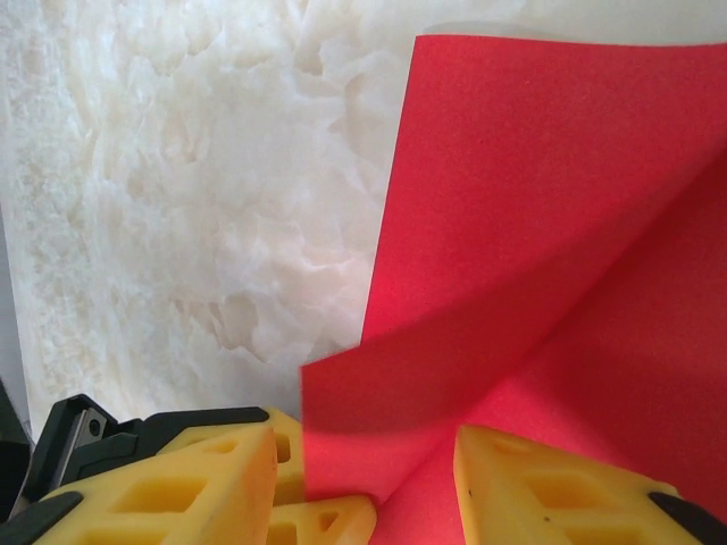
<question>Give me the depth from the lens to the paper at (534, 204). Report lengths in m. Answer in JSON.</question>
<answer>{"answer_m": 0.099}</answer>
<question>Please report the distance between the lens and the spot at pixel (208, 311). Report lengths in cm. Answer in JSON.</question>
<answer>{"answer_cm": 20.6}</answer>
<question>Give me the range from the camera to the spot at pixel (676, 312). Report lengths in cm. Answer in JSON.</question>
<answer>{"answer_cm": 8.4}</answer>
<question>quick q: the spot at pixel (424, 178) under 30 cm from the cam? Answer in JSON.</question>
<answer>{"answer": true}</answer>
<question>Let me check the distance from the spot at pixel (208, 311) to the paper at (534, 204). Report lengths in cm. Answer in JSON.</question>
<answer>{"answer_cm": 15.7}</answer>
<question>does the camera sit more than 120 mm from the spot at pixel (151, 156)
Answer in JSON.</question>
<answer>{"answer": true}</answer>
